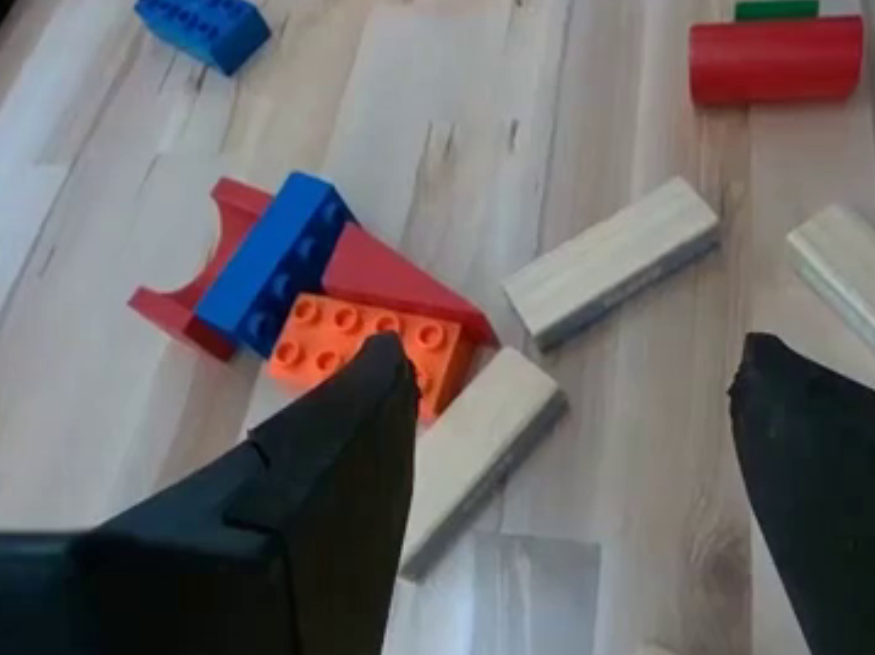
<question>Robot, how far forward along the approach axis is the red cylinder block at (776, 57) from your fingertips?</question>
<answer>0.199 m</answer>
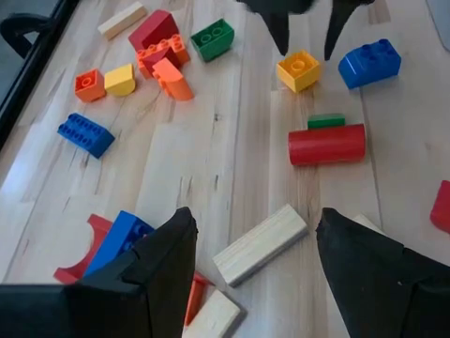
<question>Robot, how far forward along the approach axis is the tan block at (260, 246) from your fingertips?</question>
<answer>0.104 m</answer>
